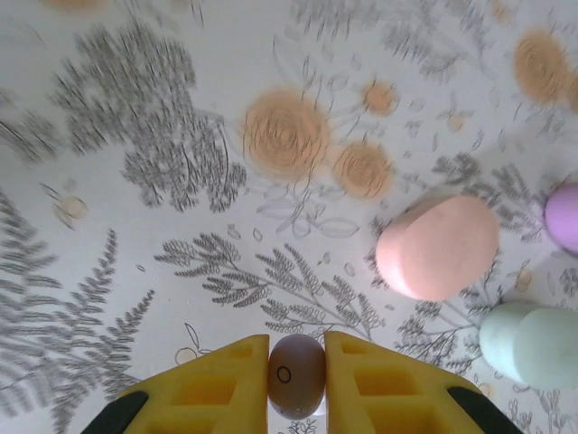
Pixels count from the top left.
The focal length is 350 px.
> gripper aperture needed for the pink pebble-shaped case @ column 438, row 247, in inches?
Somewhere near 1.6in.
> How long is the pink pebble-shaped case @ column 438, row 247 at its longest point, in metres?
Around 0.061m long.
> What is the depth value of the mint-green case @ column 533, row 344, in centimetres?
Somewhere near 17.0cm.
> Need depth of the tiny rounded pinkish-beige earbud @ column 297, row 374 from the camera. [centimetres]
The camera is 8.3cm from the tiny rounded pinkish-beige earbud @ column 297, row 374.
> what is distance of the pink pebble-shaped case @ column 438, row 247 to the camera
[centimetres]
15.4cm, roughly.
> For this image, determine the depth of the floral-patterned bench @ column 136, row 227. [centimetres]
Approximately 14.0cm.
